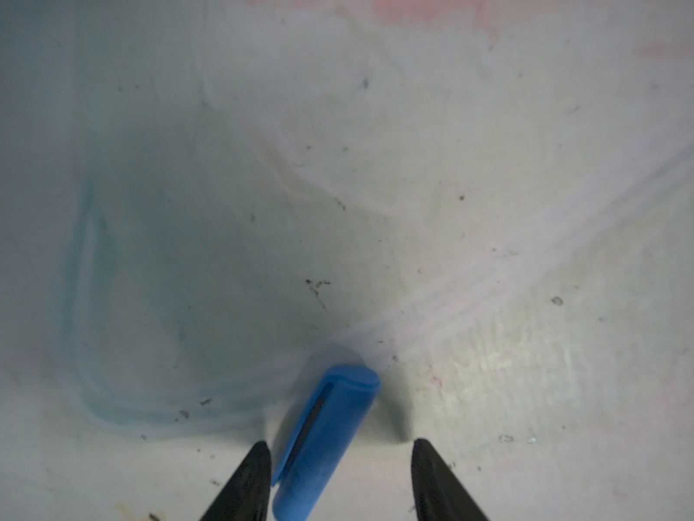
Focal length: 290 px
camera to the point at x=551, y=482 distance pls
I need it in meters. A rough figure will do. About 0.10 m.
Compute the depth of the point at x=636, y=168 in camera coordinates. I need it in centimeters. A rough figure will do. 8 cm or so.
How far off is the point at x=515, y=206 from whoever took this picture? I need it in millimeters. That's 83 mm.
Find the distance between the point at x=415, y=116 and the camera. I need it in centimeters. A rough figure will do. Somewhere near 8 cm.
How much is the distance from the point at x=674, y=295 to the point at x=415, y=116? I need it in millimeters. I'd say 91 mm.
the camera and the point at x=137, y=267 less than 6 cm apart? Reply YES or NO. NO
